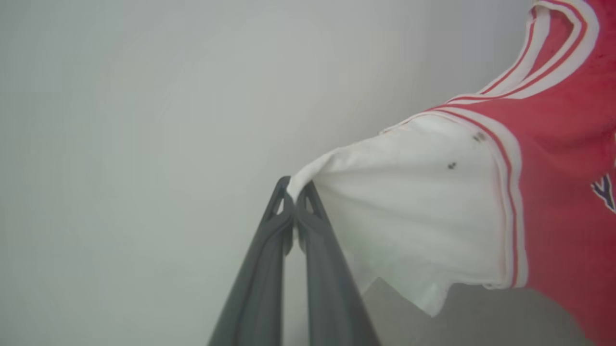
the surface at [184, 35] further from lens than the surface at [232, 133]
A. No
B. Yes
A
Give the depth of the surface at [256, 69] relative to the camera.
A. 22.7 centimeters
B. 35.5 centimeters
B
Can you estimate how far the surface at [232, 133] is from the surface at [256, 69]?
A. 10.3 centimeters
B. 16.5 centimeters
A
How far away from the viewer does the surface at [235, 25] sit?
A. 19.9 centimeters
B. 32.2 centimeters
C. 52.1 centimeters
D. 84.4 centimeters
B
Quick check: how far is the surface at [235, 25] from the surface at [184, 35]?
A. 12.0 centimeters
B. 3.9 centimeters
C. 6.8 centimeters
C
